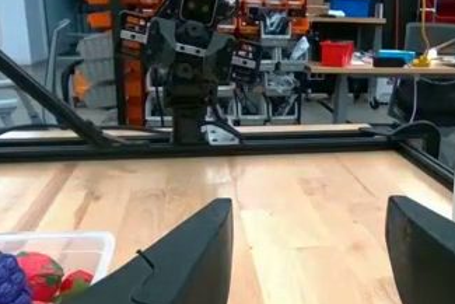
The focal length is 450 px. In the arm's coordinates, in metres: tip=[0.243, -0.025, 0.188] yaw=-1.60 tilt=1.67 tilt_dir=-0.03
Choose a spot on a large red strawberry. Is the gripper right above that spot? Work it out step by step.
Large red strawberry: at (44, 269)
Where the gripper would land: below the image
Gap right in the image ≈ -0.176 m
Gap up in the image ≈ 0.205 m
Image right, in the arm's axes = (cos(yaw), sin(yaw)) = (cos(-1.60), sin(-1.60)) = (-0.029, -1.000)
Image up, in the arm's axes = (-sin(yaw), cos(yaw)) = (1.000, -0.029)
Move = gap right × image right + gap up × image up = -0.176 × (-0.029, -1.000) + 0.205 × (1.000, -0.029) = (0.210, 0.170) m
New position = tip + move = (0.243, -0.025) + (0.210, 0.170) = (0.453, 0.145) m
Distance to move = √(0.210² + 0.170²) = 0.270 m
Lined up (within 0.02 m)? 0.270 ≥ 0.02, so no
